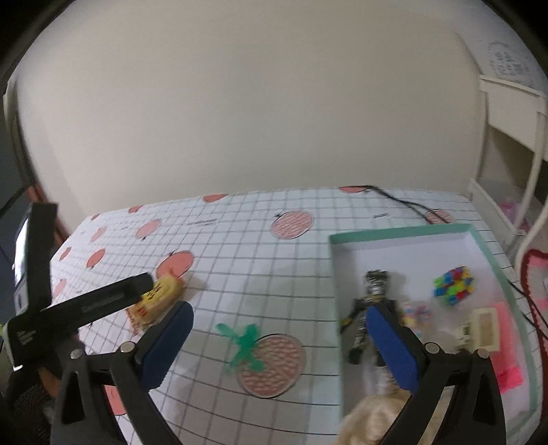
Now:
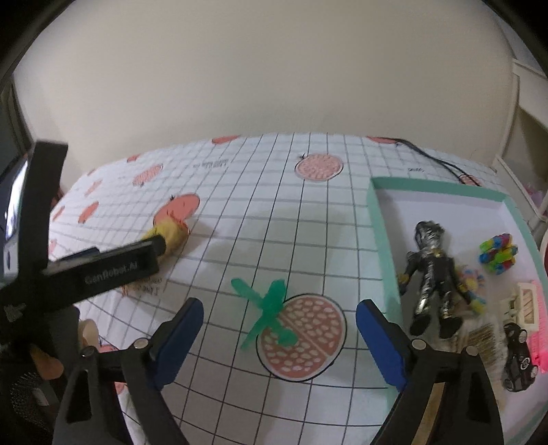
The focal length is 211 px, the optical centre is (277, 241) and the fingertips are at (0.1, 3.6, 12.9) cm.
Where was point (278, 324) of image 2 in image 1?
[252, 356]
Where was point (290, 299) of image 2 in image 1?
[262, 337]
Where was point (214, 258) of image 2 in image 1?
[205, 307]
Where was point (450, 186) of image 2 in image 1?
[407, 230]
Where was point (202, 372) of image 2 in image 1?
[197, 392]
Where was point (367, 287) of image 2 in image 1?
[322, 327]
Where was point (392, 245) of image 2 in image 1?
[340, 294]
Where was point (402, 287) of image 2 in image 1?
[343, 328]
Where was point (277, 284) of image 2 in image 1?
[252, 327]
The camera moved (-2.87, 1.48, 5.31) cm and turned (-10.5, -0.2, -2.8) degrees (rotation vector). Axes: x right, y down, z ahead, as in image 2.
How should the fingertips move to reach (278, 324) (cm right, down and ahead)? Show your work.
Match in image 1: (252, 356)
Lens distortion: too large to triangulate
Depth ≈ 14.7 cm
Right of the camera ≈ 0.1 cm
Down from the camera ≈ 6.1 cm
From the fingertips = (right, down, depth) - fingertips = (0.1, 6.1, 14.7) - (0.1, 3.6, 12.9) = (0.0, 2.5, 1.8) cm
Between the fingers? no
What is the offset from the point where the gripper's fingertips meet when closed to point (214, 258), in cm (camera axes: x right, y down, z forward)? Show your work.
Match in image 1: (205, 307)
Lens distortion: small
With the camera's turn undone = (205, 307) rotated by (10.5, 0.2, 2.8) degrees = (206, 263)
Disparity in x = 206 - 214 = -8 px, too small to triangulate
Depth ≈ 19.4 cm
Right of the camera ≈ -6.0 cm
Down from the camera ≈ 1.7 cm
From the fingertips = (right, down, depth) - fingertips = (-6.0, 1.7, 19.4) - (0.1, 3.6, 12.9) = (-6.1, -1.9, 6.5) cm
Between the fingers? no
